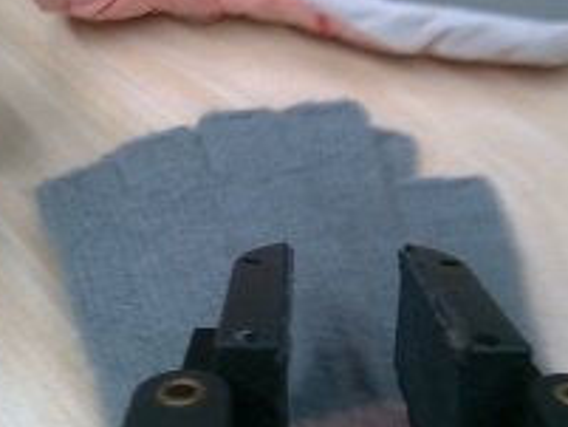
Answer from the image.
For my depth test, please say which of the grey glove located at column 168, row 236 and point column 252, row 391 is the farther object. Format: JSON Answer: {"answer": "grey glove located at column 168, row 236"}
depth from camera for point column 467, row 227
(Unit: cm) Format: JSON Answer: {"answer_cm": 16.4}
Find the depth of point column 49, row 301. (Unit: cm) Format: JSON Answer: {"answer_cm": 16.8}
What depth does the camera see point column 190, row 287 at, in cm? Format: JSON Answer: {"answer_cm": 15.4}
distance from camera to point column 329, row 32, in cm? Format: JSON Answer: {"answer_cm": 20.7}
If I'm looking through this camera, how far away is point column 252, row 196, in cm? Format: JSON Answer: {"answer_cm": 16.9}
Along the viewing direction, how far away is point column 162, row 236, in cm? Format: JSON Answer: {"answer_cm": 16.4}
